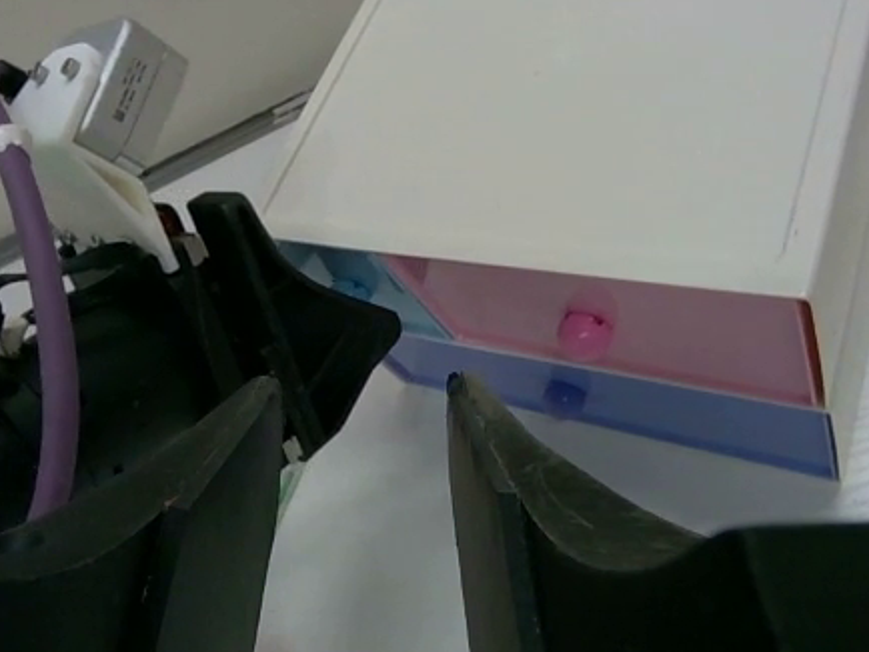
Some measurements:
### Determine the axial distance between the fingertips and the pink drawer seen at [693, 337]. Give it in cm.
7.3 cm.

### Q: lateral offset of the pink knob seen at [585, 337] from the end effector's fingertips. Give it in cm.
7.4 cm right.

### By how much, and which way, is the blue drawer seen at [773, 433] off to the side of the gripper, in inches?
6.1 in right.

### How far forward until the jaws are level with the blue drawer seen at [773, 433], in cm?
7.2 cm.

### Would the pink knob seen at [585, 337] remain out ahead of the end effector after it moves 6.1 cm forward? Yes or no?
Yes.

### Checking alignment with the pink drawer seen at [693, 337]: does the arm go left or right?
Right.

